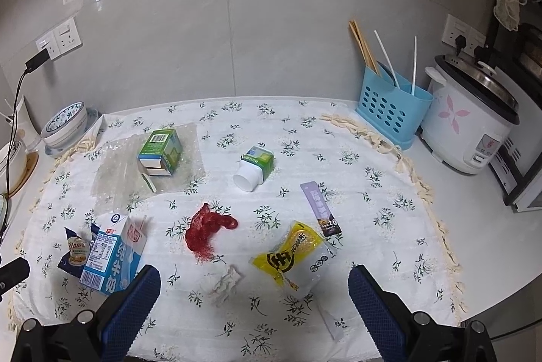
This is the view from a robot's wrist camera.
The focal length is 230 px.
1. Check whether the width of the yellow packet is under 4 centimetres.
no
2. ok so the blue basket and the yellow packet, which one is further away from the camera in this shot
Answer in a sentence.
When the blue basket and the yellow packet are compared by camera distance, the farther is the blue basket.
3. How far off is the yellow packet @ (298, 262) from the blue basket @ (392, 111)? Answer in a sentence.
The blue basket @ (392, 111) and the yellow packet @ (298, 262) are 36 centimetres apart.
